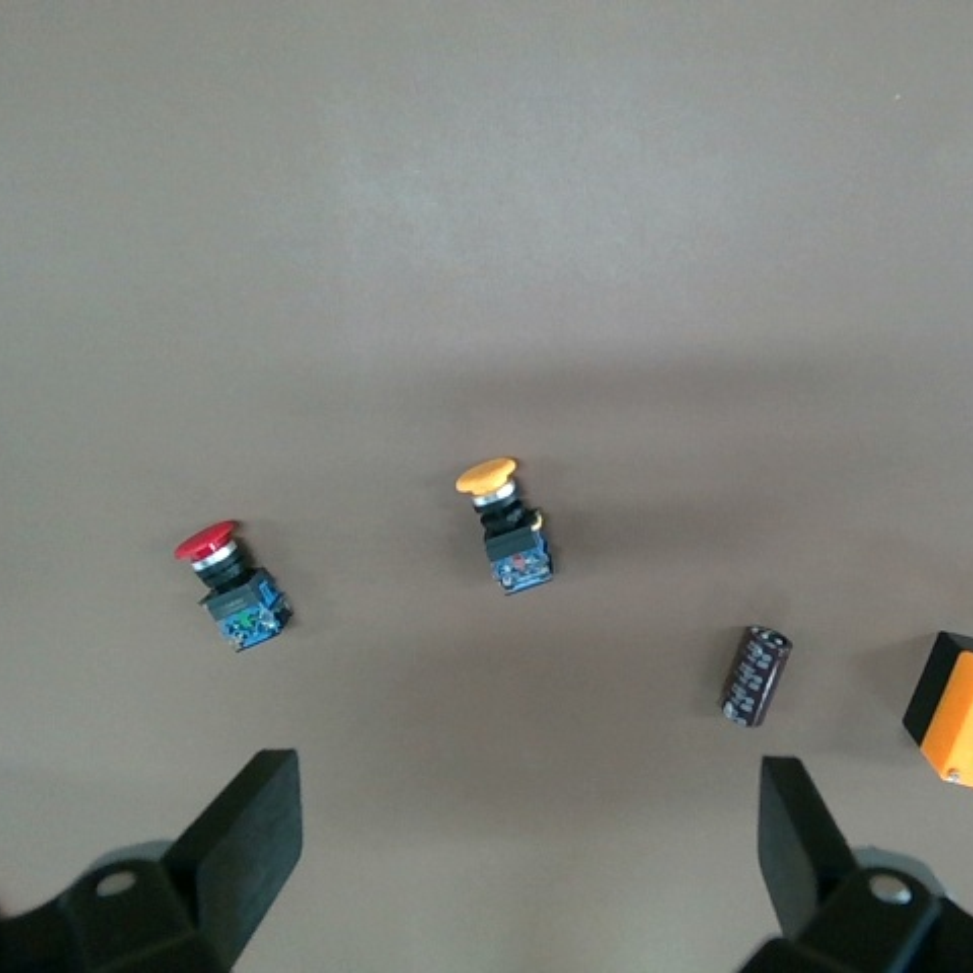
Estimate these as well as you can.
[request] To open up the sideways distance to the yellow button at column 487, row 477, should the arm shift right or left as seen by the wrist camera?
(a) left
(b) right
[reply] (b) right
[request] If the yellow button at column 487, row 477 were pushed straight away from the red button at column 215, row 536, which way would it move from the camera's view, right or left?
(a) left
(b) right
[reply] (b) right
